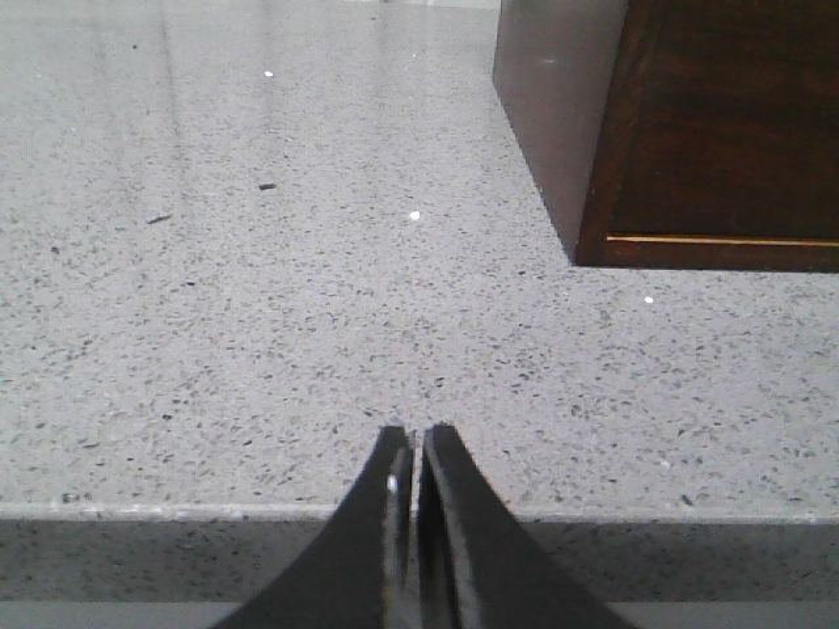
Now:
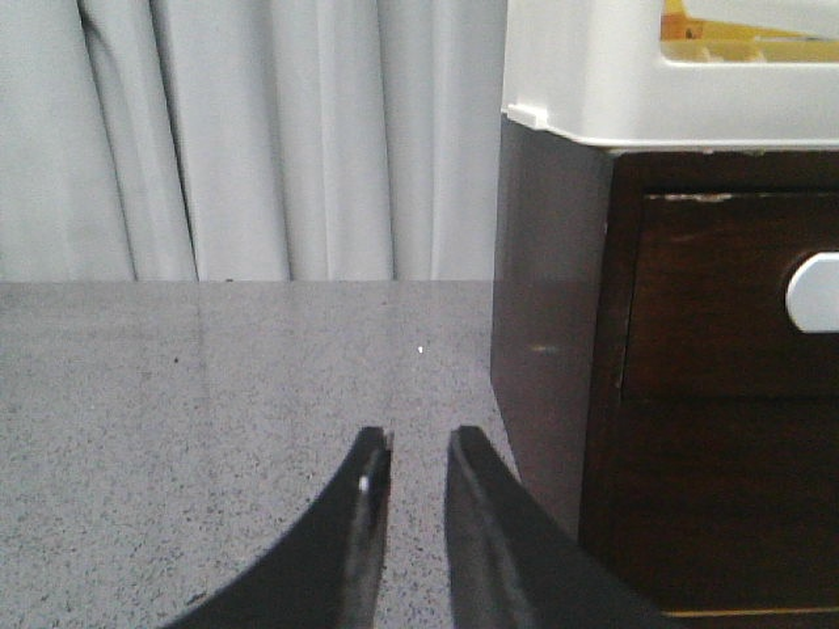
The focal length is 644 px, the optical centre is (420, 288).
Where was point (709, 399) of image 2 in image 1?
out of view
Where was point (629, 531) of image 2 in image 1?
[660, 131]
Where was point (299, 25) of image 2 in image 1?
out of view
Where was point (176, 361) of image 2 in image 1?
[134, 47]
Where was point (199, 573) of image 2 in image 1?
[163, 200]
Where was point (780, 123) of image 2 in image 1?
out of view
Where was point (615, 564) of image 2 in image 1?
[636, 173]
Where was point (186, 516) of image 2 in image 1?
[147, 160]
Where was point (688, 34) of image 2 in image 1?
out of view
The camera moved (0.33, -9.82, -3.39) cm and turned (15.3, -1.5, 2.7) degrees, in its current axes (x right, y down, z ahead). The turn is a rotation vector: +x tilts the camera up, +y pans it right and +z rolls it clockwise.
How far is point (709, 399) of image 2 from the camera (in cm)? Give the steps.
In image 1: out of view, so can't triangulate
Estimated depth ~ 25.2 cm
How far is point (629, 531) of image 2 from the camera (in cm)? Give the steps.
In image 1: (660, 131)
Lens distortion: small
Corrected for the turn = (660, 131) rotated by (-15.3, 1.5, -2.7) degrees = (668, 294)
Disparity in y = 294 - 531 = -237 px
Pixels from centre = 294 - 288 = 6 px
Depth = (focal length * move down - pixels from centre * move ahead) / disparity = (644 * (-9.82) - 6 * (-3.39)) / (-237) = (-6324.08 - (-20.34)) / (-237) = -6303.74 / (-237) = 26.6 cm
